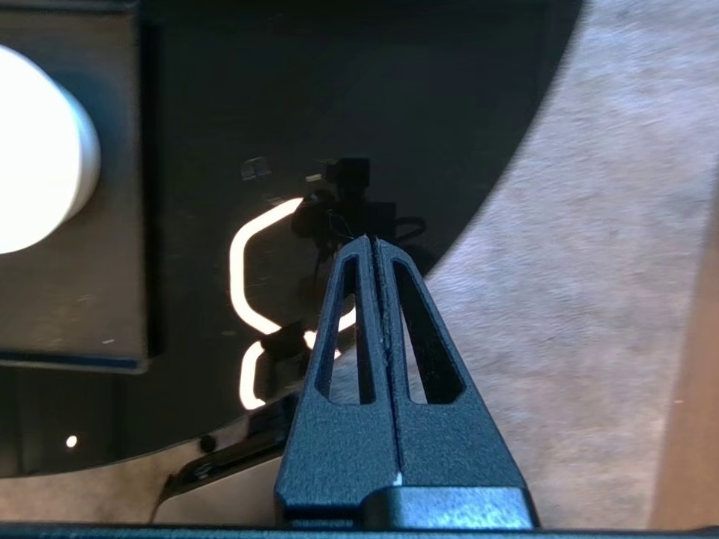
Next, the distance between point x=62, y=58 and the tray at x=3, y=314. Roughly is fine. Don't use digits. nineteen centimetres
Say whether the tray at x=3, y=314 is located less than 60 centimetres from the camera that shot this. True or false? true
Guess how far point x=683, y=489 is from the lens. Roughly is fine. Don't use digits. eighty-seven centimetres
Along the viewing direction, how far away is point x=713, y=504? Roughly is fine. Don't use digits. eighty-eight centimetres
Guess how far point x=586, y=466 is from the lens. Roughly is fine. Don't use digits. eighty-five centimetres
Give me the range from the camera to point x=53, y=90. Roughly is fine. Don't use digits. twenty-seven centimetres
